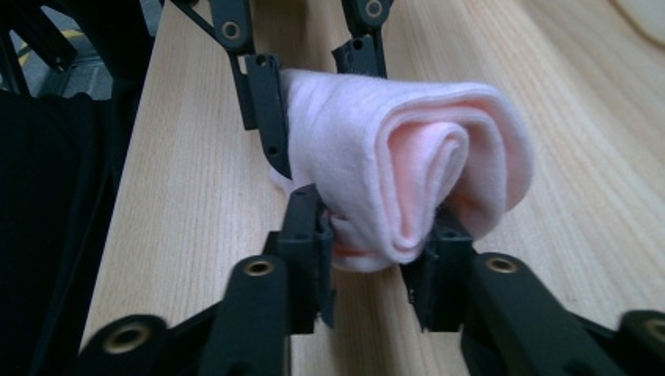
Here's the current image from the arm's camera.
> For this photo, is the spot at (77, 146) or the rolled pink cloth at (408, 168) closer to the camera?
The rolled pink cloth at (408, 168)
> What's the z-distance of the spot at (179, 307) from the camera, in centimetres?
11.6 centimetres
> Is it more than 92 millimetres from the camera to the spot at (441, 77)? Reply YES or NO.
YES
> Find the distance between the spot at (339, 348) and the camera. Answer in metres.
0.105 metres
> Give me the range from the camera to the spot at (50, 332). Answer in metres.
0.141 metres
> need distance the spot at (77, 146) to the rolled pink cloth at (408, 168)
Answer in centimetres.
22.1 centimetres
